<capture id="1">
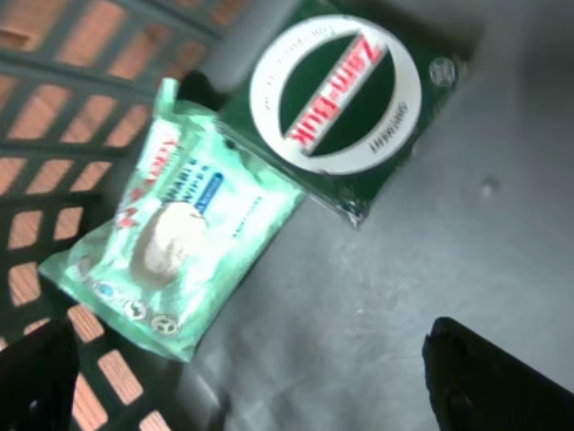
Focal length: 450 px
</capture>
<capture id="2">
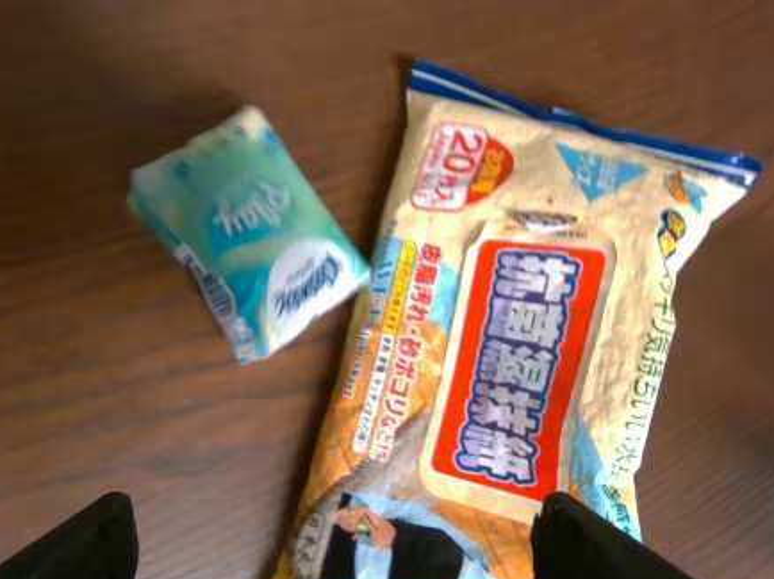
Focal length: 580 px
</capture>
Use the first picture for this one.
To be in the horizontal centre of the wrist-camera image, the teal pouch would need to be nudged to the right.
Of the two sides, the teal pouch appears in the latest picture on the left.
